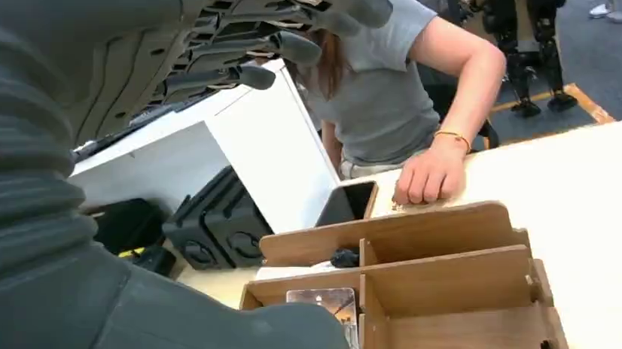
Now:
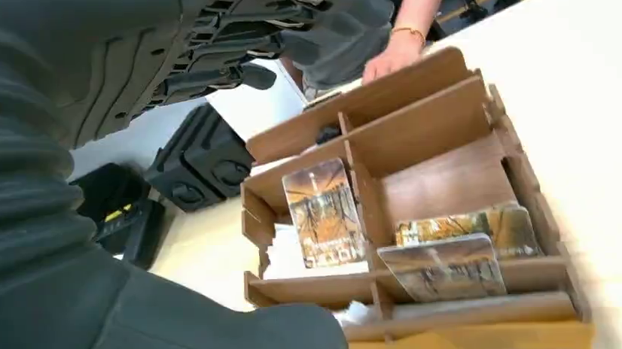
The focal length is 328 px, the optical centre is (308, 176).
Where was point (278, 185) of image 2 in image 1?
[281, 297]
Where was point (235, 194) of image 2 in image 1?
[245, 266]
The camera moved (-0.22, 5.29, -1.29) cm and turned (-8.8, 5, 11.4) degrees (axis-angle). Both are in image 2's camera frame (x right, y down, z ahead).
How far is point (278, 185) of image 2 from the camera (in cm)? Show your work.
Match in image 1: (281, 297)
Lens distortion: small
Without the rotation = (281, 297) rotated by (8.8, -5, -11.4) degrees = (273, 249)
Parallax in y = 249 - 185 = 64 px
Pixels from centre = 249 - 176 = 73 px
Depth = (focal length * move down - pixels from centre * move ahead) / parallax = (328 * 5.29 - 73 * (-1.29)) / 64 = (1735.12 - (-94.17)) / 64 = 1829.29 / 64 = 28.6 cm
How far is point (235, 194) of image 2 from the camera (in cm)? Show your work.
Match in image 1: (245, 266)
Lens distortion: small
Without the rotation = (245, 266) rotated by (8.8, -5, -11.4) degrees = (231, 228)
Parallax in y = 228 - 194 = 34 px
Pixels from centre = 228 - 176 = 52 px
Depth = (focal length * move down - pixels from centre * move ahead) / parallax = (328 * 5.29 - 52 * (-1.29)) / 34 = (1735.12 - (-67.08)) / 34 = 1802.2 / 34 = 53.0 cm
